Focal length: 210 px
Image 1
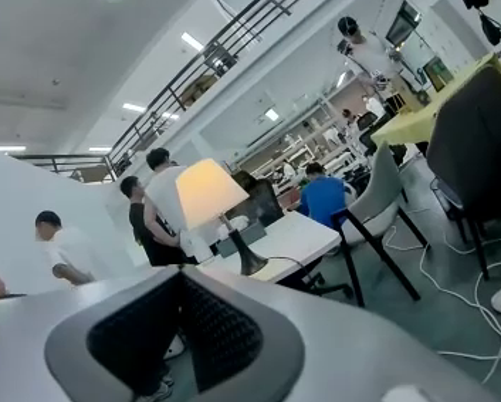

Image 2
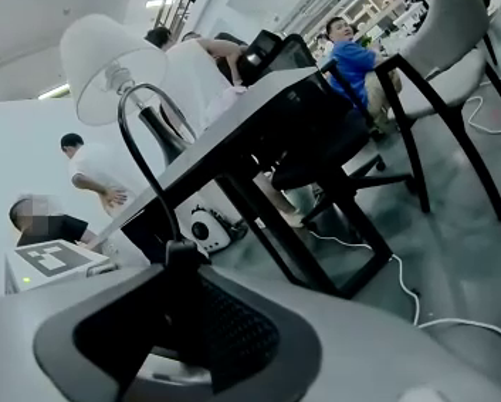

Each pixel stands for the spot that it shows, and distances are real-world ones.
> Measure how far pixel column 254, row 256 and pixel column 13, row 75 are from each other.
Straight line: 644 cm.
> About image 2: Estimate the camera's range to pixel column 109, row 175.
About 113 cm from the camera.
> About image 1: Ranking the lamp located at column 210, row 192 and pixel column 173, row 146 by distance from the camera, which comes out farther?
I'd go with pixel column 173, row 146.
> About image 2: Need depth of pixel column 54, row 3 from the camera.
Depth: 193 cm.
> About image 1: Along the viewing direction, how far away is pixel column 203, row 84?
I'd estimate 350 cm.
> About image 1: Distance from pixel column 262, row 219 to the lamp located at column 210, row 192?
My estimate is 121 cm.
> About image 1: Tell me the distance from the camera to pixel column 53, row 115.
It's 365 cm away.
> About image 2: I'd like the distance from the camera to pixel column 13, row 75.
249 cm or so.
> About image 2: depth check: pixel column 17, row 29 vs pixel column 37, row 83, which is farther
Probably pixel column 37, row 83.
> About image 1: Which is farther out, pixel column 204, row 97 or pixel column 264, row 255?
Looks like pixel column 204, row 97.
